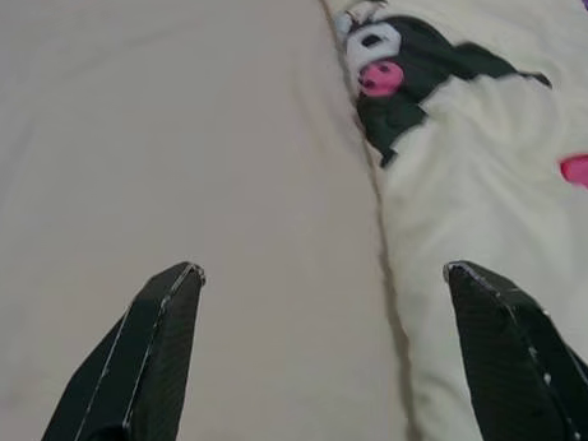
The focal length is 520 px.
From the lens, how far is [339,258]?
39.0cm

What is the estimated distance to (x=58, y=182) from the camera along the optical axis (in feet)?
1.567

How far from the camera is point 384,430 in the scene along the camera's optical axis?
12.21 inches

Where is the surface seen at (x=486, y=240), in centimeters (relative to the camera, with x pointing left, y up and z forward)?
(-11.1, -1.1, 30.1)

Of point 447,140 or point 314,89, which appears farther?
point 314,89

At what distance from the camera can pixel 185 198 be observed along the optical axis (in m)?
0.450

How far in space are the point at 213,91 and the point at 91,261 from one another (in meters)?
0.237

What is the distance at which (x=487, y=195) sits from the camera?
0.325 meters

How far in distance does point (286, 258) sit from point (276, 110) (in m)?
0.187

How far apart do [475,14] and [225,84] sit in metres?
0.274

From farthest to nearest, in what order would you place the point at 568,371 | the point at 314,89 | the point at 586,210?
1. the point at 314,89
2. the point at 586,210
3. the point at 568,371

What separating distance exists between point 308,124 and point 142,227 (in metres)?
0.184

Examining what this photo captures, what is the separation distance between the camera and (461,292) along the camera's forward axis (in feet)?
0.357

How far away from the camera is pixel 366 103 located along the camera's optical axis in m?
0.465

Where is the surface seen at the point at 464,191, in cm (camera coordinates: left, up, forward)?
(-10.8, 1.8, 32.9)

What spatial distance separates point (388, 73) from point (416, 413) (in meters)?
0.296

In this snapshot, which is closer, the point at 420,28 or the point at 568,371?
the point at 568,371

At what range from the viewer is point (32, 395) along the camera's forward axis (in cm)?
34.7

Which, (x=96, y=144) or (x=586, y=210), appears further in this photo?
(x=96, y=144)

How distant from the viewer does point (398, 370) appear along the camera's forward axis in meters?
0.331

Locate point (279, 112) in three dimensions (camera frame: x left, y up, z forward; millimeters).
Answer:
(14, 108, 516)

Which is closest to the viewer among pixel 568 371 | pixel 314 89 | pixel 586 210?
pixel 568 371

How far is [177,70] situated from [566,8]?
0.432m
